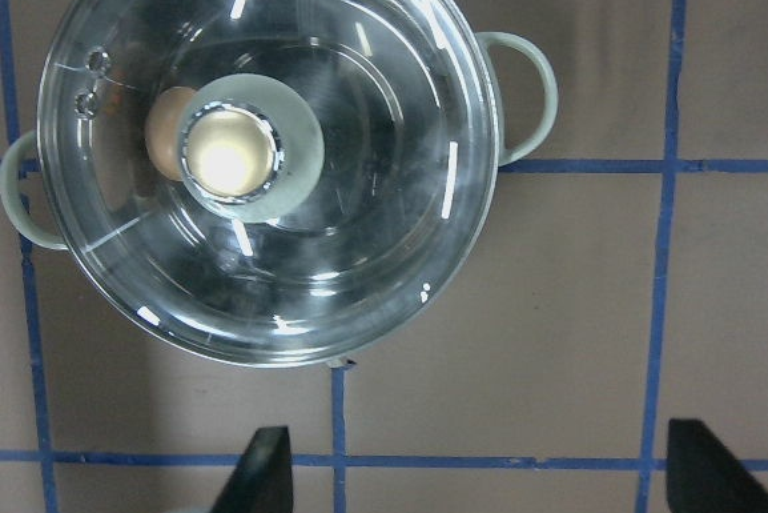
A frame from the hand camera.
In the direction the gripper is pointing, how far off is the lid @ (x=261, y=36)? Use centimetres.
approximately 25.8 cm
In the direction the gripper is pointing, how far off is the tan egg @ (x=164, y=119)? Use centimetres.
approximately 23.0 cm
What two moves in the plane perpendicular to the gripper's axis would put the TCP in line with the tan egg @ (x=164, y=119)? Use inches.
left by 6.9 in, up by 3.6 in
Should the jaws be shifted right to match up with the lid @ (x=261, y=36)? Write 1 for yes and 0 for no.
0
